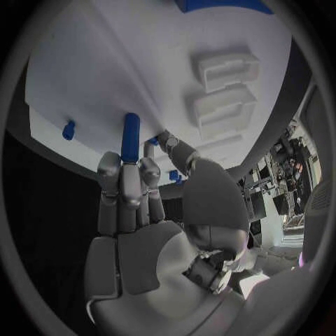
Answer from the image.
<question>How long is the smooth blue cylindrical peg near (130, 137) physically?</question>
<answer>around 4.3 cm</answer>
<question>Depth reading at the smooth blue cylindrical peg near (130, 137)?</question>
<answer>around 7.8 cm</answer>
